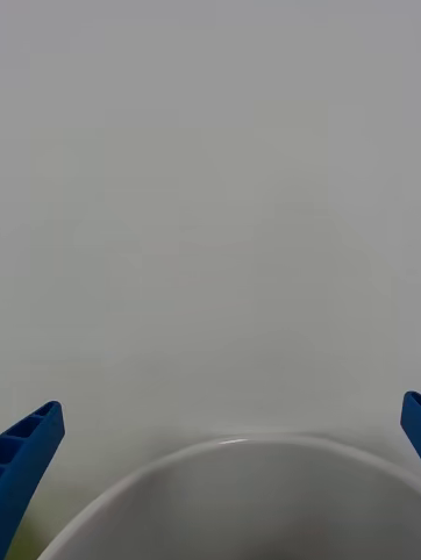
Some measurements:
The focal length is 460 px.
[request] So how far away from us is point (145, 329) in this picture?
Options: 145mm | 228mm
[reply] 228mm
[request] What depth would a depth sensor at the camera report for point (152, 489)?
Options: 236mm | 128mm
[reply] 236mm
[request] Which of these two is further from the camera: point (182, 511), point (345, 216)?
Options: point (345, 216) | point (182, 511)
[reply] point (182, 511)
